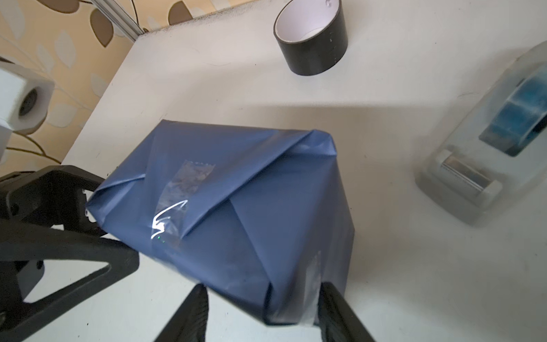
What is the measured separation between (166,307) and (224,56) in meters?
0.370

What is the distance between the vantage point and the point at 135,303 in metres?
0.277

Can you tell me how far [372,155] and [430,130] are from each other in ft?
0.169

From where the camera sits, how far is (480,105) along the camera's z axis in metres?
0.167

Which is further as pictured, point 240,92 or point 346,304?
point 240,92

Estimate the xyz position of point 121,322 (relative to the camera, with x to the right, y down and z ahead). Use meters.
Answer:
(-0.184, 0.171, 0.275)

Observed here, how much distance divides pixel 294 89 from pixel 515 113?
20.7cm

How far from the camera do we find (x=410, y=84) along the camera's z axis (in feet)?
0.782

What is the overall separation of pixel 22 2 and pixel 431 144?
2.682 feet

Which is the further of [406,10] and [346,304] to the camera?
[406,10]

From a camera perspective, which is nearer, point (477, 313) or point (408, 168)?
point (477, 313)

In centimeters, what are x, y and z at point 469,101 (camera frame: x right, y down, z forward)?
(17.2, -5.8, 20.9)

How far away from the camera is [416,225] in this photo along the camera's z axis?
190 millimetres

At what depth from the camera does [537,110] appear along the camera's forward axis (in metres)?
0.140

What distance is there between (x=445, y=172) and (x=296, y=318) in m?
0.141

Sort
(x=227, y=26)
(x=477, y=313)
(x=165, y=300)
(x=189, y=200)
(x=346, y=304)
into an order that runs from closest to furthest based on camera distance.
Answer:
(x=346, y=304) < (x=189, y=200) < (x=477, y=313) < (x=165, y=300) < (x=227, y=26)

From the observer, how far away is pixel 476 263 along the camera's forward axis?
0.168m

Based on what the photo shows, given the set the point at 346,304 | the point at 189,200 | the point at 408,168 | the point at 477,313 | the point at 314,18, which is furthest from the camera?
the point at 314,18

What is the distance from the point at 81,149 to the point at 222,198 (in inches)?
23.08

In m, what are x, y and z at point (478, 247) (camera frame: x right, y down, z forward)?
(0.144, 0.051, 0.171)

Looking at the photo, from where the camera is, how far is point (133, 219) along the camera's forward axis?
0.121 meters

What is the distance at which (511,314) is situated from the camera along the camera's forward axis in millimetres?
153

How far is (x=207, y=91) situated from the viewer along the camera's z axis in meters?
0.384
